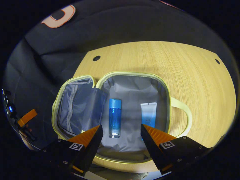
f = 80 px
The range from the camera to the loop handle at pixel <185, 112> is 19.5 centimeters.
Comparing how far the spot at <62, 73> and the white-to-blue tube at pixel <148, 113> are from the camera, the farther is the spot at <62, 73>.
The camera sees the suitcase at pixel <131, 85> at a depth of 27.4 centimeters.
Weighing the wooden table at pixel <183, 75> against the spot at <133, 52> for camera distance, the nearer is the wooden table at pixel <183, 75>.
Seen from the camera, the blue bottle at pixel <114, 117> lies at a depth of 23.1 centimeters.
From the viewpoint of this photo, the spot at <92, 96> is 24.6 centimeters away.
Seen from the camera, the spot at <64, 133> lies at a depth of 23.1 centimeters.
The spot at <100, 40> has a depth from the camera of 40.5 centimeters.
